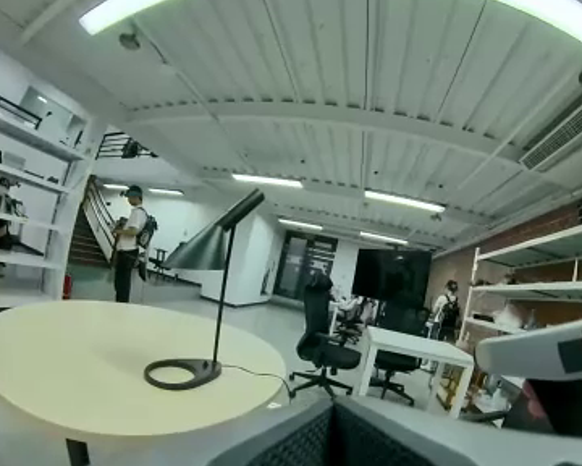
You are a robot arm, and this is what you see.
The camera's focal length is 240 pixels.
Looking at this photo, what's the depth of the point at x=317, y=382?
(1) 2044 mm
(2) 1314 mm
(1)
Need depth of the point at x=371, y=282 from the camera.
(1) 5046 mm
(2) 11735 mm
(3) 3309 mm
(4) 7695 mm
(3)
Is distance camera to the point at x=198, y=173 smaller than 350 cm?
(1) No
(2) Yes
(1)
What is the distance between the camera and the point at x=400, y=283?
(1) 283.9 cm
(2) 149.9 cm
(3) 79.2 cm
(1)
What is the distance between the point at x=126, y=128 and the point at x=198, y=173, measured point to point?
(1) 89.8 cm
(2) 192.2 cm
(2)
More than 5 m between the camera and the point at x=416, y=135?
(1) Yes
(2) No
(2)
